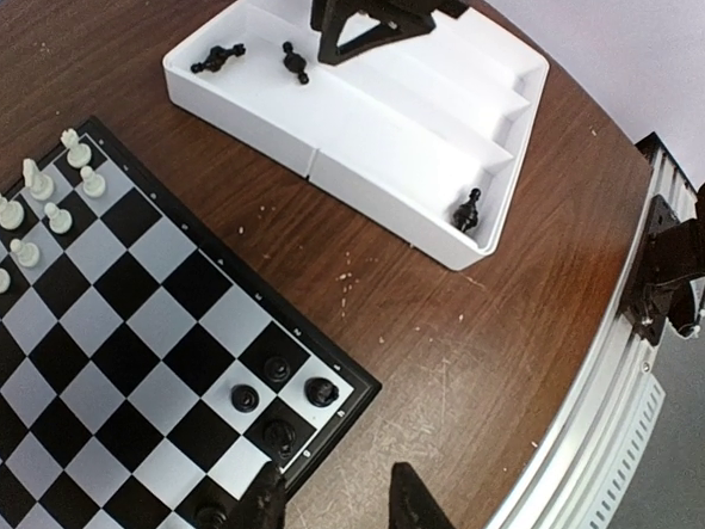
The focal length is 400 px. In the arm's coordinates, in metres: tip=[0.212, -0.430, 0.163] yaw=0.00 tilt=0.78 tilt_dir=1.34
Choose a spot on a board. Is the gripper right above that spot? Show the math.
Board: at (93, 428)
Where the gripper would land: (285, 439)
Gap right in the image ~ -0.115 m
Gap up in the image ~ -0.003 m
Image right, in the arm's axes = (cos(yaw), sin(yaw)) = (cos(0.00), sin(0.00)) = (1.000, 0.000)
Image up, in the arm's axes = (-sin(yaw), cos(yaw)) = (0.000, 1.000)
Move = gap right * image right + gap up * image up = -0.115 * (1.000, 0.000) + (-0.003) * (0.000, 1.000) = (-0.115, -0.003) m
Target = tip + move = (0.212, -0.430) + (-0.115, -0.003) = (0.097, -0.433) m
Length of the move = sqrt((-0.115)**2 + (-0.003)**2) = 0.115 m
Lined up (within 0.02 m)? 0.115 >= 0.02, so no
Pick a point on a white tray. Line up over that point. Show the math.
White tray: at (420, 122)
Where the gripper would land: (285, 439)
Gap right in the image ~ 0.101 m
Gap up in the image ~ 0.244 m
Image right, in the arm's axes = (cos(yaw), sin(yaw)) = (cos(0.00), sin(0.00)) = (1.000, 0.000)
Image up, in the arm's axes = (-sin(yaw), cos(yaw)) = (0.000, 1.000)
Move = gap right * image right + gap up * image up = 0.101 * (1.000, 0.000) + 0.244 * (0.000, 1.000) = (0.101, 0.244) m
Target = tip + move = (0.212, -0.430) + (0.101, 0.244) = (0.313, -0.186) m
Length of the move = sqrt(0.101**2 + 0.244**2) = 0.264 m
Lined up to begin with (within 0.02 m)? 0.264 >= 0.02, so no
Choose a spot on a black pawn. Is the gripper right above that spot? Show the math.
Black pawn: at (295, 62)
Where the gripper would land: (285, 439)
Gap right in the image ~ -0.009 m, after correcting for the viewing angle (in raw pixels, the point is right of the landing spot)
Gap up in the image ~ 0.279 m
Image right, in the arm's axes = (cos(yaw), sin(yaw)) = (cos(0.00), sin(0.00)) = (1.000, 0.000)
Image up, in the arm's axes = (-sin(yaw), cos(yaw)) = (0.000, 1.000)
Move = gap right * image right + gap up * image up = -0.009 * (1.000, 0.000) + 0.279 * (0.000, 1.000) = (-0.009, 0.279) m
Target = tip + move = (0.212, -0.430) + (-0.009, 0.279) = (0.203, -0.151) m
Length of the move = sqrt((-0.009)**2 + 0.279**2) = 0.279 m
Lined up (within 0.02 m)? 0.279 >= 0.02, so no
